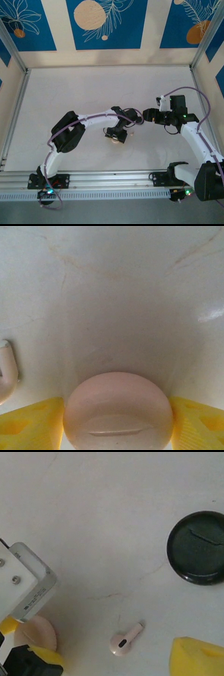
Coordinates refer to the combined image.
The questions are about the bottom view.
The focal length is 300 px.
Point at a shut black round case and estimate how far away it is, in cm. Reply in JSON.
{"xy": [206, 547], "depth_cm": 18.9}
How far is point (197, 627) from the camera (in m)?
0.205
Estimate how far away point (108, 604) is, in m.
0.252
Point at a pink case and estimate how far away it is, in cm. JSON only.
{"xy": [37, 633], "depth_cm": 27.7}
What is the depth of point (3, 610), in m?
0.190
